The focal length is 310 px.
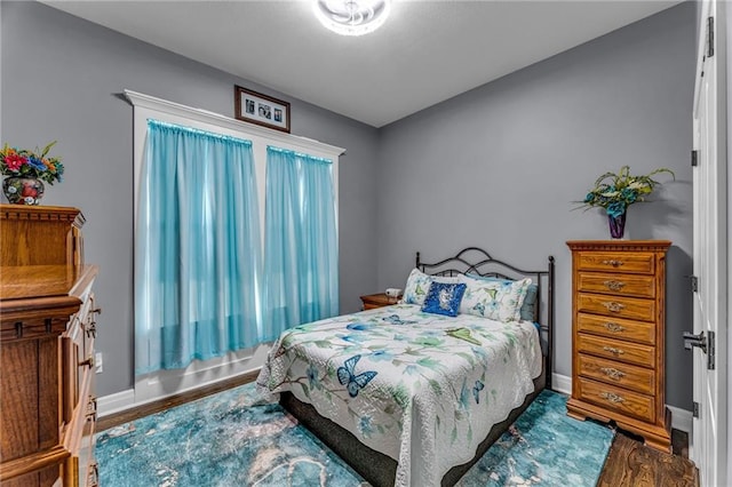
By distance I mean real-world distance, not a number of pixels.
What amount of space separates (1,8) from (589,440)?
4741 mm

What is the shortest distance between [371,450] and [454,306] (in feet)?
4.89

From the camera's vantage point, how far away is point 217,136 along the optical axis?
9.65ft

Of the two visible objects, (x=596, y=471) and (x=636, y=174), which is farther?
(x=636, y=174)

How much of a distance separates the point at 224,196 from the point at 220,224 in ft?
0.92

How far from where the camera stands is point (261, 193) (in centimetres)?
324

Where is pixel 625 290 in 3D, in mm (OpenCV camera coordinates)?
(1741, 319, 2107)

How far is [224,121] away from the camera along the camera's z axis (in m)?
2.96

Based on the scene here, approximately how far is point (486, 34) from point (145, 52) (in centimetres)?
279

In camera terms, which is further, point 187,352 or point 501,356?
point 187,352

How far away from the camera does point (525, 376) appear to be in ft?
7.45

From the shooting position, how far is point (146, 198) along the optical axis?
2.55 metres

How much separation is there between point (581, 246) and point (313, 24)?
2596 mm

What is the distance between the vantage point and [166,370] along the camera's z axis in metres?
2.65

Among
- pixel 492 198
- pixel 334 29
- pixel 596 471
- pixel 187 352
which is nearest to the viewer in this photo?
pixel 596 471

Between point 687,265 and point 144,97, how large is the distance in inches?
166

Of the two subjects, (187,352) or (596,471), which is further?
(187,352)

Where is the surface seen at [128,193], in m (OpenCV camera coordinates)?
(-1.89, -0.40, 2.50)

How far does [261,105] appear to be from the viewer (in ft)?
10.7

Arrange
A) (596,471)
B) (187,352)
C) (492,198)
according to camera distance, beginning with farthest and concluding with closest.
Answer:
(492,198)
(187,352)
(596,471)

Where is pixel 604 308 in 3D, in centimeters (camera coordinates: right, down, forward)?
(167, 45, 219)

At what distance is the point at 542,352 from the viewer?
2830mm

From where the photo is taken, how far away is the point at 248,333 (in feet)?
10.1
